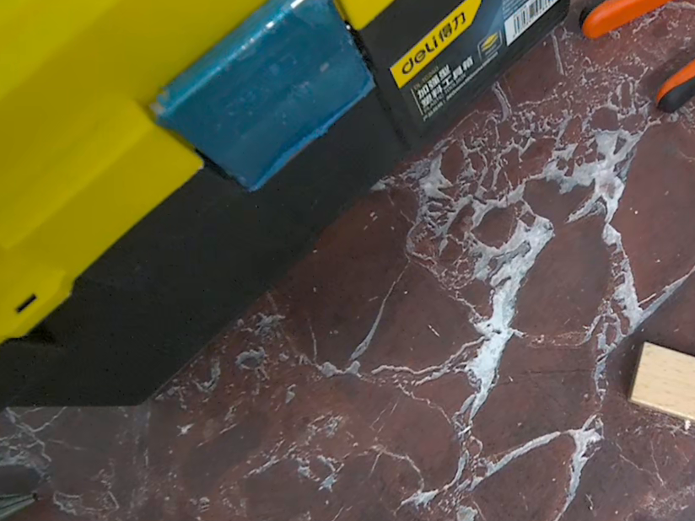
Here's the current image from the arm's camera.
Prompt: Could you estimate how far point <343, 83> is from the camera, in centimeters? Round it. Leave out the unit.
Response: 23

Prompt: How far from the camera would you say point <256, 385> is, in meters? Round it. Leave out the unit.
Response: 0.34

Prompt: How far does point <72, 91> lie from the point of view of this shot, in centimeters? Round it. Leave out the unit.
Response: 19

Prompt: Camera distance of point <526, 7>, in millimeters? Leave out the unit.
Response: 291

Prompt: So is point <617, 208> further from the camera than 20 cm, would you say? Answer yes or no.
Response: Yes.

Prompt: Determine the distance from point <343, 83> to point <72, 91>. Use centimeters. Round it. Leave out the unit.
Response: 8

